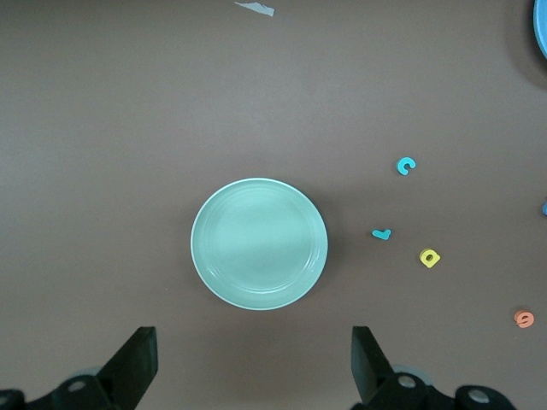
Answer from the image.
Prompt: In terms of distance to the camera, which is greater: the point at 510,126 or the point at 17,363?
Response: point at 17,363

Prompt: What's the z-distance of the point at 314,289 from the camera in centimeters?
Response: 51.5

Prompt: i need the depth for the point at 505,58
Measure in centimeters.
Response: 45.0

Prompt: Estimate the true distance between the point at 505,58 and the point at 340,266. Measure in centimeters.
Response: 36.9

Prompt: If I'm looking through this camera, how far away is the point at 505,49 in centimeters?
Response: 44.7

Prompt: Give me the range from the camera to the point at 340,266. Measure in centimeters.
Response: 50.7

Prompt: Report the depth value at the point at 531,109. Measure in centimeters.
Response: 46.1

